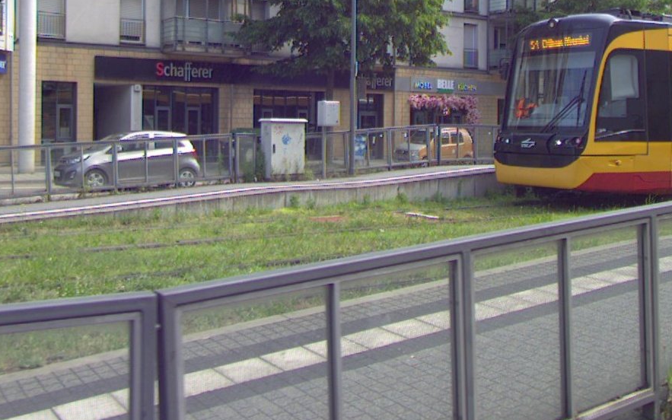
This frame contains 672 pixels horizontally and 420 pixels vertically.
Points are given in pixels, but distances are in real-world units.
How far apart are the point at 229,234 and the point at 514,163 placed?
6.97m

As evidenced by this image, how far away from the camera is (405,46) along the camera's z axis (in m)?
28.7

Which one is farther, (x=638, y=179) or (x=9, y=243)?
(x=638, y=179)

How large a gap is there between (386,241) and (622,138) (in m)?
6.48

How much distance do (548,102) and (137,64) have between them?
1813 centimetres

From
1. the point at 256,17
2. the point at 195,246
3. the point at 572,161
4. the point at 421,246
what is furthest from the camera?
the point at 256,17

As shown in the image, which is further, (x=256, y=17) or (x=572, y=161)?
(x=256, y=17)

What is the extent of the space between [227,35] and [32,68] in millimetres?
7457

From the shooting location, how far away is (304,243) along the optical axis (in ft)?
28.9

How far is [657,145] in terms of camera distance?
14.0m

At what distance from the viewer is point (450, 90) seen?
37871 millimetres

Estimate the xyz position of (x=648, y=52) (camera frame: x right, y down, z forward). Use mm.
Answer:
(5643, -2765, 13772)

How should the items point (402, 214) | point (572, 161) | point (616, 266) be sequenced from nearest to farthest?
point (616, 266) → point (402, 214) → point (572, 161)

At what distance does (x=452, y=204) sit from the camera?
13.0 metres

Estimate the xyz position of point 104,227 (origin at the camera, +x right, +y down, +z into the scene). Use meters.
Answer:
(-3.03, 0.22, 9.70)

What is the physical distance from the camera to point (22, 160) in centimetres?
2237

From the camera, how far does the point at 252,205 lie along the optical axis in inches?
477

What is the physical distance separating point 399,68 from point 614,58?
2276 cm

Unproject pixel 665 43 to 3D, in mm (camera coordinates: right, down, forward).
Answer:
(6032, -2949, 13992)

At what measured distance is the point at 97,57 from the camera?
26.9 m

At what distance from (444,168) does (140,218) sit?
21.9 feet

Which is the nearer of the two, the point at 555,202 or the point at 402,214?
the point at 402,214

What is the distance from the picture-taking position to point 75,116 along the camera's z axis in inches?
1057
